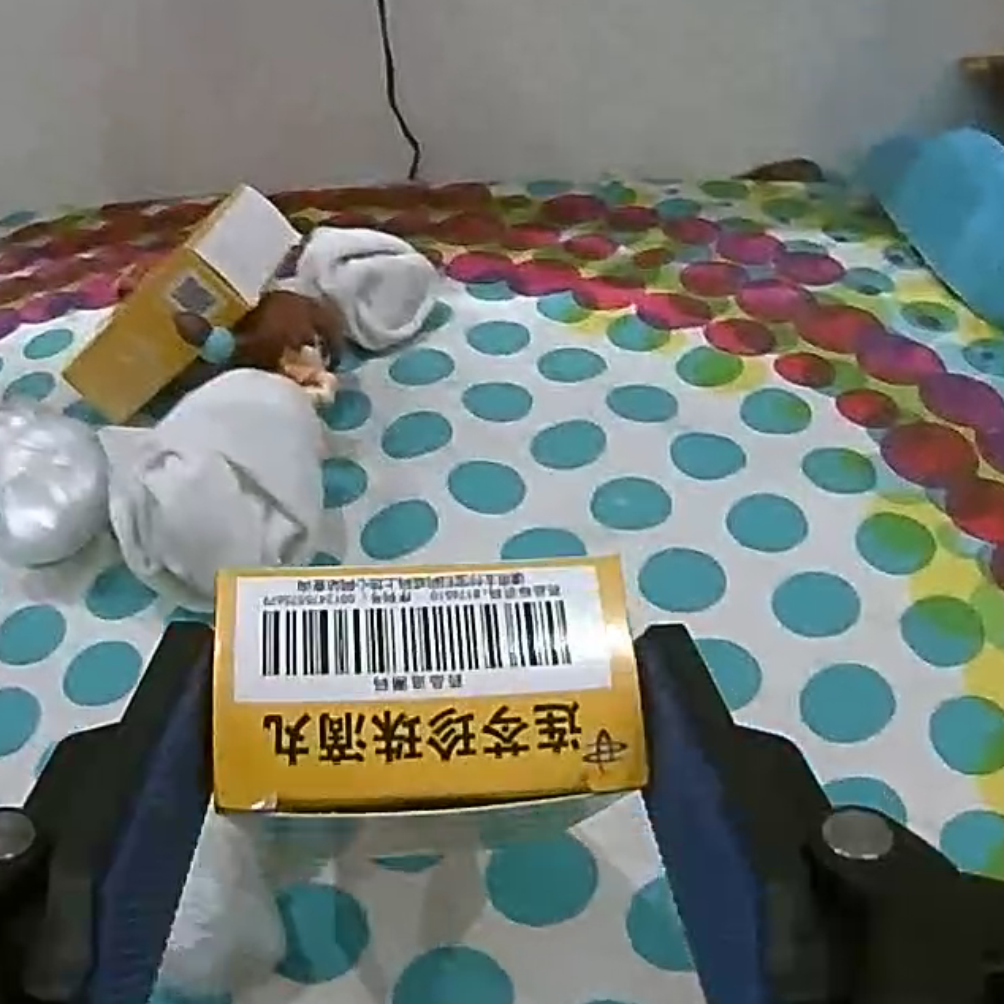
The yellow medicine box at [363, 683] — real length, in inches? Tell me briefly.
1.9 inches end to end.
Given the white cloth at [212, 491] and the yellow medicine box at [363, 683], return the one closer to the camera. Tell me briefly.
The yellow medicine box, it seems.
